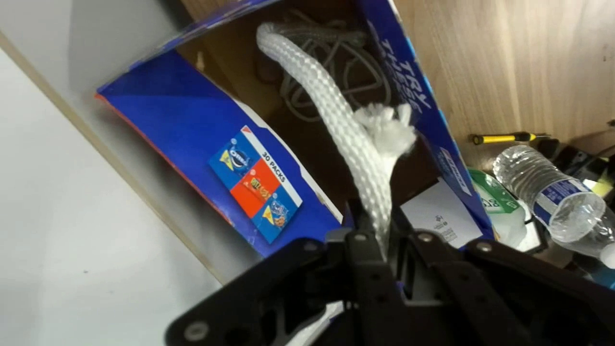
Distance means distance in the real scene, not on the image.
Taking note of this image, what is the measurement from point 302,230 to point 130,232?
0.136m

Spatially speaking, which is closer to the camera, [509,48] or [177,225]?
[177,225]

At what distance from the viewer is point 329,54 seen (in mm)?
417

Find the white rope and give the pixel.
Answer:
(337, 113)

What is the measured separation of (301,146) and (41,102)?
322 millimetres

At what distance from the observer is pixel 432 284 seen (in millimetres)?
105

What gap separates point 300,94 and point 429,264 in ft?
1.193

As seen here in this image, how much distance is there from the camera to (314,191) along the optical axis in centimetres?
32.3

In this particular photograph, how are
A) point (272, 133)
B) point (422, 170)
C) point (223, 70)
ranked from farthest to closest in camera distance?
point (223, 70) > point (422, 170) > point (272, 133)

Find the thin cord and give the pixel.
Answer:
(330,61)

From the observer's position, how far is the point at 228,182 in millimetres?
254

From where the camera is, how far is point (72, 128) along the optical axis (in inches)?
7.83

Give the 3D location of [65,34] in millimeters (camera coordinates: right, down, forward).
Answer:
(-156, -89, 225)

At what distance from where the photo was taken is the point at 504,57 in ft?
1.439

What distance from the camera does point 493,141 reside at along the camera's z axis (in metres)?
0.491

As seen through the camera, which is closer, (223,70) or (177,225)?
(177,225)

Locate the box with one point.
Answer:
[422,95]

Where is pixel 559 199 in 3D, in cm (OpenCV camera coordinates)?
(29.3, 2.9, 41.3)

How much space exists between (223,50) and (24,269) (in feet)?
1.078

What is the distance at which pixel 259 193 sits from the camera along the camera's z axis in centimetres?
27.3
